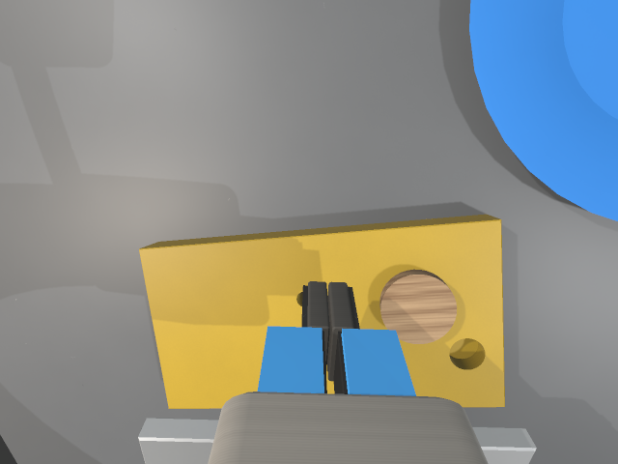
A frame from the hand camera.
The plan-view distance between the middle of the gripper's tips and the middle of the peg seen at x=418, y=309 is 42 millimeters.
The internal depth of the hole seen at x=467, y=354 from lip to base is 10 millimeters.
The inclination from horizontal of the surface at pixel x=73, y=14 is 0°.
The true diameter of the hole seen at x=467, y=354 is 17 millimeters.
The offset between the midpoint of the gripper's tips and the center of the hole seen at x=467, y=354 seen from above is 75 millimeters.
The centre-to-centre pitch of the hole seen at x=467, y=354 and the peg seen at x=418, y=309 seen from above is 36 millimeters.
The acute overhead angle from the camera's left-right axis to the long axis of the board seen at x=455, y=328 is 6°.
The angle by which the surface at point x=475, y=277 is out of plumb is 90°.
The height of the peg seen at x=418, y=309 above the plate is 8 millimeters.
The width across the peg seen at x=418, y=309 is 35 millimeters.
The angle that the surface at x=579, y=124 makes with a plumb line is 69°.
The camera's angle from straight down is 13°.
